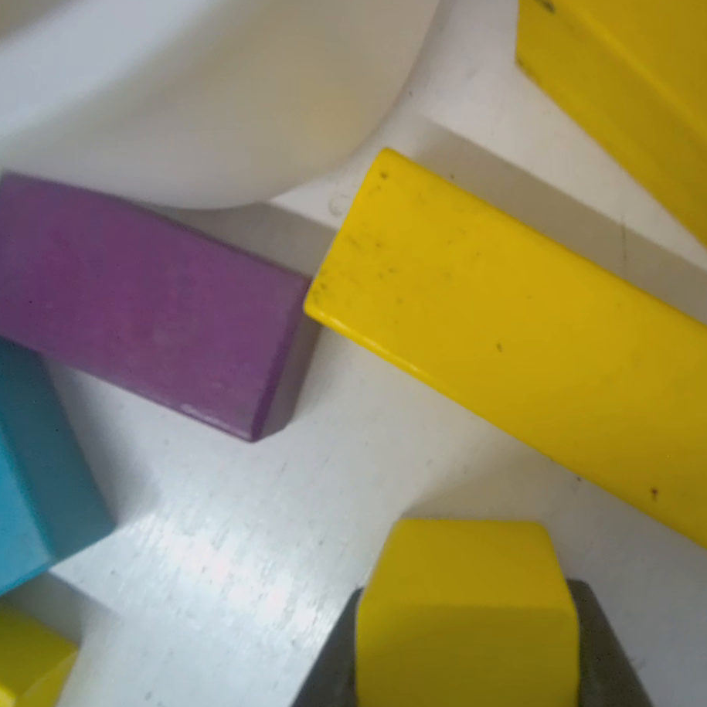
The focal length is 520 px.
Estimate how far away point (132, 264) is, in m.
0.092
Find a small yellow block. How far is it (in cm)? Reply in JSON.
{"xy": [463, 641], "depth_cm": 7.4}
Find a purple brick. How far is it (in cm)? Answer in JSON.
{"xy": [130, 304], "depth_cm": 9.3}
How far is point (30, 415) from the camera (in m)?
0.097
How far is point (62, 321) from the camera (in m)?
0.092
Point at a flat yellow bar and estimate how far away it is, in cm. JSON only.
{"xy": [589, 368], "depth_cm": 8.8}
